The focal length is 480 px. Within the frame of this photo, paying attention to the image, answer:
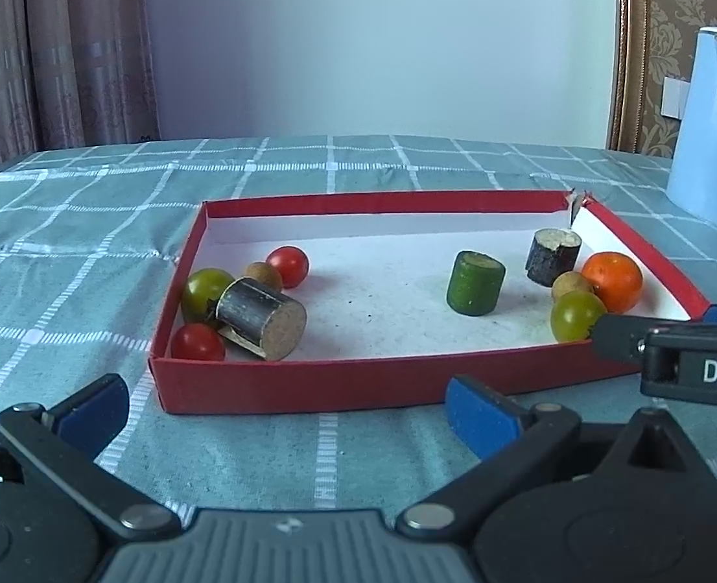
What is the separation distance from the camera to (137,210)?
405 millimetres

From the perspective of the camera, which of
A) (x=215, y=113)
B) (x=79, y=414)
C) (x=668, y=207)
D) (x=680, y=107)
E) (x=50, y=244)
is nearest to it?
(x=79, y=414)

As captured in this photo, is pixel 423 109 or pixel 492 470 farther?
pixel 423 109

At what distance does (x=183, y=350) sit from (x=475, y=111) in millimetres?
1056

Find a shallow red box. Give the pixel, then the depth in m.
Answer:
(303,389), 0.203 m

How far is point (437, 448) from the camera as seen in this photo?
0.657 ft

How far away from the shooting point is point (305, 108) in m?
1.17

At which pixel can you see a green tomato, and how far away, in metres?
(205, 287), 0.242 metres

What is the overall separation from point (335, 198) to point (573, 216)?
21.0 cm

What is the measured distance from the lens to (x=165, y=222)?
38.6cm

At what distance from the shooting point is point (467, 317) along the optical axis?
282 mm

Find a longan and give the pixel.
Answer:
[265,274]

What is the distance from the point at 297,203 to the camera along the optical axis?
0.35 m

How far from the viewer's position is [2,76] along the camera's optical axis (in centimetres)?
65.8

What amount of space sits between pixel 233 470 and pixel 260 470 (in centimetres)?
1.1

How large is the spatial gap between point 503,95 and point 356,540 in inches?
46.01

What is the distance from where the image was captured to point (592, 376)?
8.99 inches

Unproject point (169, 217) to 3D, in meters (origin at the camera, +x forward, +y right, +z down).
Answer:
(0.394, -0.163, -0.064)

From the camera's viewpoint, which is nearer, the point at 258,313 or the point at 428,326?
the point at 258,313

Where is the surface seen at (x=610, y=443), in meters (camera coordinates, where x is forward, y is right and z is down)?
(0.087, 0.053, 0.031)
